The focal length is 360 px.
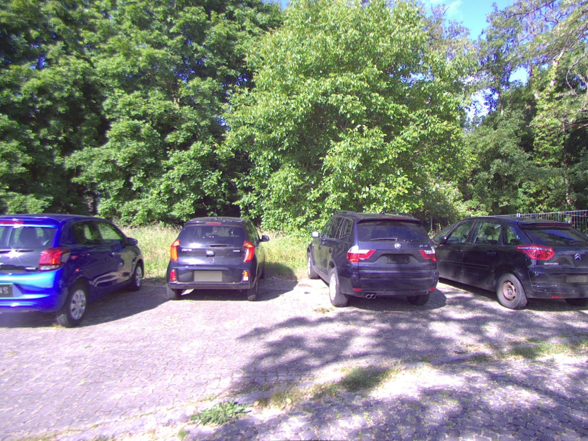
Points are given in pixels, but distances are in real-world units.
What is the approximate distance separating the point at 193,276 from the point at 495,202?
92.3ft

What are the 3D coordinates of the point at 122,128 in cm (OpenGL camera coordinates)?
(-758, 394, -1660)

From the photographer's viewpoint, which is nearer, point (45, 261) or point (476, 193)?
point (45, 261)

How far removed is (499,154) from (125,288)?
3001 cm

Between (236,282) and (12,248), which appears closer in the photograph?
(12,248)

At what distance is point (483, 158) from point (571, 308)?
26.9 metres

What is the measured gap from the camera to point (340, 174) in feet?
41.1

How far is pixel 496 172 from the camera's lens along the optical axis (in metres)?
30.1

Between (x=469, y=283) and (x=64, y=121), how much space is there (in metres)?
22.5

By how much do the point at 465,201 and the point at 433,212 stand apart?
3.23m

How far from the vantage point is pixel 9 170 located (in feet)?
54.8

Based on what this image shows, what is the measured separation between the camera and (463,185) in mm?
30614

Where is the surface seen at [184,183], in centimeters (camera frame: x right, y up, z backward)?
(-504, 164, -1710)

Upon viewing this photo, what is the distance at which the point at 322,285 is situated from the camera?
26.8 ft

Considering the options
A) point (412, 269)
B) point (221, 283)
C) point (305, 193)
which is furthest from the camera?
point (305, 193)

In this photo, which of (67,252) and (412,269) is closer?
(67,252)

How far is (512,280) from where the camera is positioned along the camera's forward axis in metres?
6.31

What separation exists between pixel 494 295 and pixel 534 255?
145 cm

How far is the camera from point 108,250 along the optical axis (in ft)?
20.3

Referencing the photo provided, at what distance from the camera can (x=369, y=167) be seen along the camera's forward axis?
13348 millimetres

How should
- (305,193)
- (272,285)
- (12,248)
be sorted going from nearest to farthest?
(12,248) → (272,285) → (305,193)

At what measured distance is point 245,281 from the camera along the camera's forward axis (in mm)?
6310

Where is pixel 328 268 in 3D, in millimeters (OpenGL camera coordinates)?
(669, -883, -6833)
